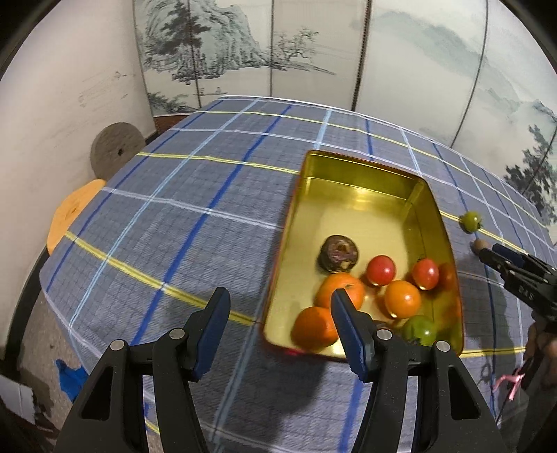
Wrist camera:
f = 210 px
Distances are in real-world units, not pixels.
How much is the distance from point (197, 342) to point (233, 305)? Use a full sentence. The Euclidean distance from point (197, 342) to point (233, 305) measures 12.0 cm.
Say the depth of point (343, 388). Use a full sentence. The estimated depth of point (343, 388) from the camera is 14.1 cm.
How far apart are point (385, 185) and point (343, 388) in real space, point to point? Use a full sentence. The segment joining point (385, 185) and point (343, 388) has a length of 25.9 cm.
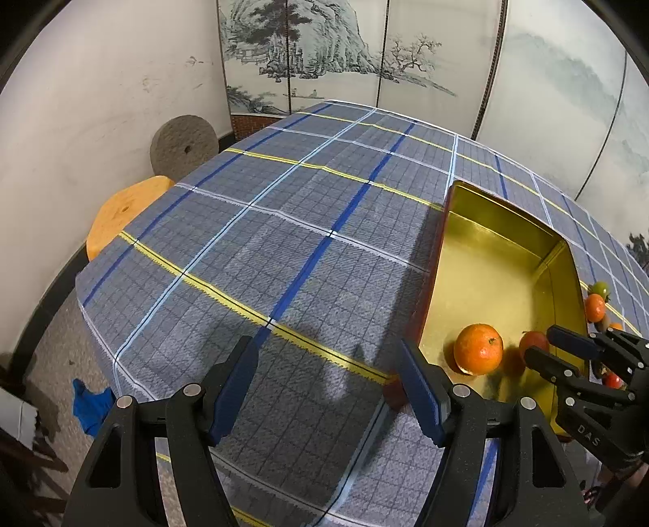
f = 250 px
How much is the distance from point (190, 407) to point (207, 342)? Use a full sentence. The Euclidean distance from point (190, 407) to point (207, 342) measures 12.4 cm.
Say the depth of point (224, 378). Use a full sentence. The estimated depth of point (224, 378) from the camera is 7.8 cm.
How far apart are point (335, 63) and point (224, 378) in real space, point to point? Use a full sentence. The segment joining point (335, 63) and point (224, 378) has a length of 129.1 cm.
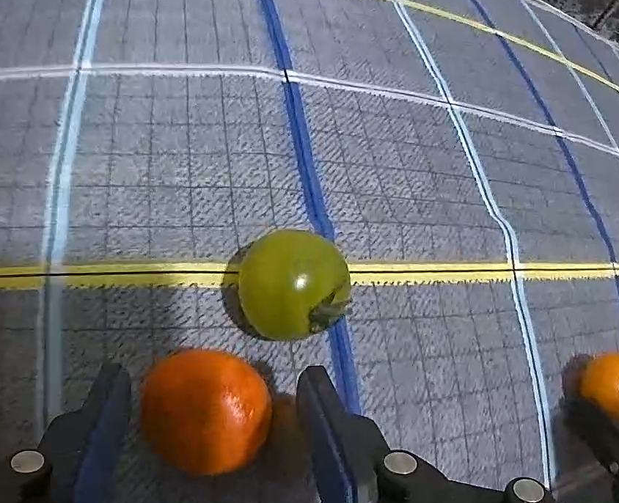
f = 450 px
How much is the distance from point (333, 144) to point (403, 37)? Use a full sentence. The Euclidean distance from point (333, 144) to point (403, 37) measures 12.5 cm.
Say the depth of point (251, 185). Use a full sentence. The estimated depth of point (251, 185) from the camera is 18.1 cm.
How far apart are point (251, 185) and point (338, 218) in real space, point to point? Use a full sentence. The segment joining point (251, 185) and point (338, 218) has a length of 3.8 cm.
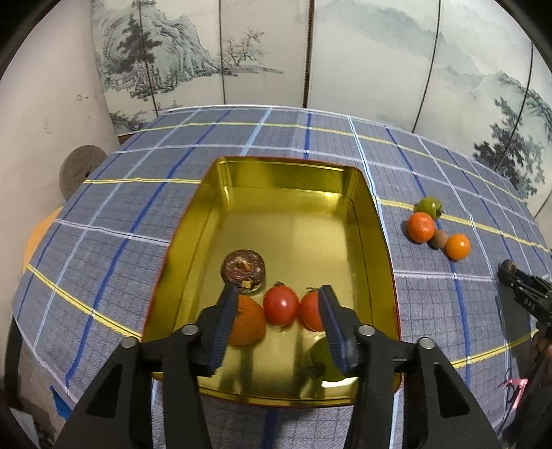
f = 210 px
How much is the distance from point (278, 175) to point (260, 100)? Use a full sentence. The Euclidean distance from point (278, 175) to point (260, 100) measures 82.9 cm.
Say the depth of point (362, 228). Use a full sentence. The estimated depth of point (362, 228) from the camera is 21.6 cm.
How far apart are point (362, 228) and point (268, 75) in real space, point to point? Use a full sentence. The segment joining point (362, 228) and point (268, 75) has a length of 88.0 cm.
